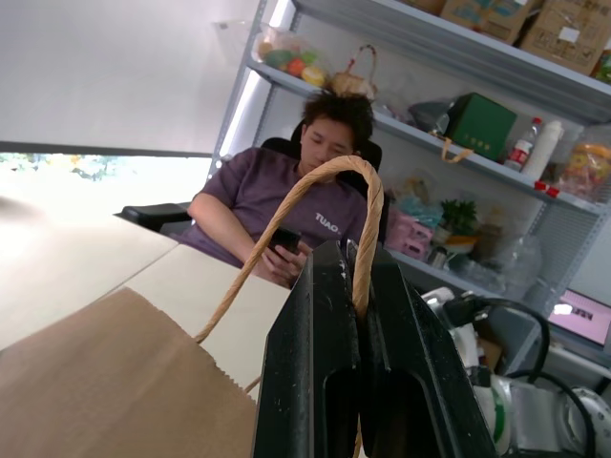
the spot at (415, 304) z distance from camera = 69mm
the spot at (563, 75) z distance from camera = 1256mm
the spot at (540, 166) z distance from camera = 1436mm
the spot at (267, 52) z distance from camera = 1456mm
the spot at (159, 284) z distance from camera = 533mm
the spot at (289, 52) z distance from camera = 1441mm
